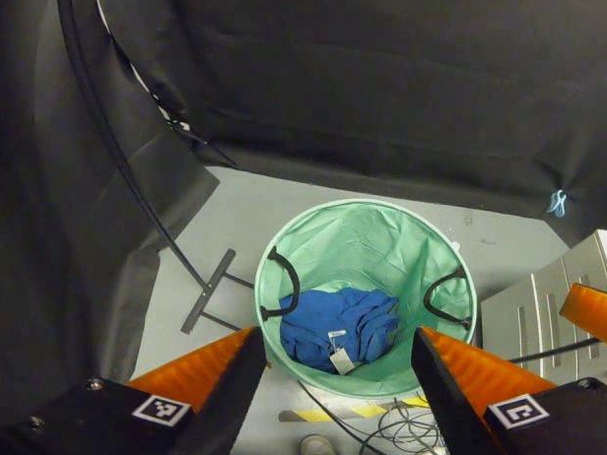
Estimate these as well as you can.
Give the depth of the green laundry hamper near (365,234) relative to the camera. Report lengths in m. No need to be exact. 0.67 m
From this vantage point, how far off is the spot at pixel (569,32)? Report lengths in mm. 438 mm
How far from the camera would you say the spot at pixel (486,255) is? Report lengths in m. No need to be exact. 1.07 m
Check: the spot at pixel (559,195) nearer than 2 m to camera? Yes
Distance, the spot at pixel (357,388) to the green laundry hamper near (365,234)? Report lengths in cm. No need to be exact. 37 cm
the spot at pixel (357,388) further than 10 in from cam Yes
